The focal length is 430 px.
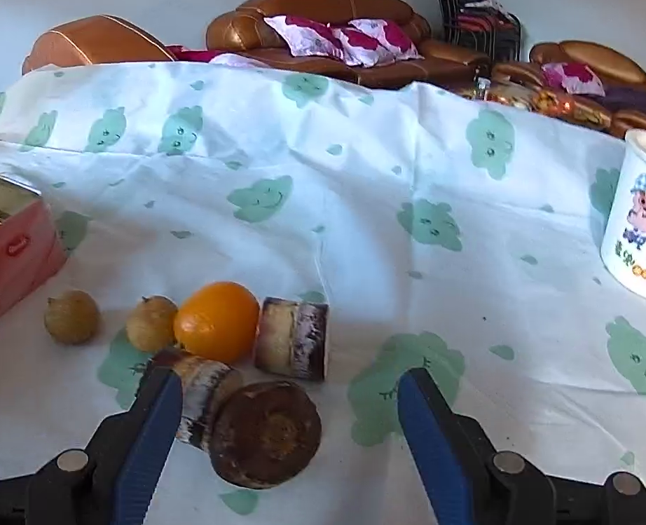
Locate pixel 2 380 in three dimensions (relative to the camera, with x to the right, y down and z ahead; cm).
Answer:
(-15.4, 5.8, 16.0)

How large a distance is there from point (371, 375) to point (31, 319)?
0.600 feet

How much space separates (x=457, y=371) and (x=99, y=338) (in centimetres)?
17.4

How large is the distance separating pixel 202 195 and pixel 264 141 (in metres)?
0.095

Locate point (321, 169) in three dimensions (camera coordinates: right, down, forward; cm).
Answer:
(0.0, -7.6, 34.5)

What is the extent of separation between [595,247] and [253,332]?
10.85 inches

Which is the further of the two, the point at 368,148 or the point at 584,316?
the point at 368,148

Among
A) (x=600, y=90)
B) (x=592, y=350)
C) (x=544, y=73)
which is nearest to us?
(x=592, y=350)

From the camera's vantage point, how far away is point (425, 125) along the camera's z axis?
35.0 centimetres

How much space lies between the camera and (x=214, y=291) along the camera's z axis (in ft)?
0.598

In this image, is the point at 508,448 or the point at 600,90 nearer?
the point at 508,448

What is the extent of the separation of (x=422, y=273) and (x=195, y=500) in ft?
0.563

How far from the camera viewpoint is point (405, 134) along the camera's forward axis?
1.152ft

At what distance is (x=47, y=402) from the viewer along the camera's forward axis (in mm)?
157

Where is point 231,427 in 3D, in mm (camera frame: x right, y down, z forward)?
(-29, 54, 132)

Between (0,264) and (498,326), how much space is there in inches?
10.83

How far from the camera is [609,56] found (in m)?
2.776

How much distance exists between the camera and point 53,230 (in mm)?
221

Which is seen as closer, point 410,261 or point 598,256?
point 410,261

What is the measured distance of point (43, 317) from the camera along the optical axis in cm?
19.8

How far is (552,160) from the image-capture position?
0.328 metres

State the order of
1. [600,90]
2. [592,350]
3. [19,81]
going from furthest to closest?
[600,90] → [19,81] → [592,350]

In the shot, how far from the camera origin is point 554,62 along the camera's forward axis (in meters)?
3.046
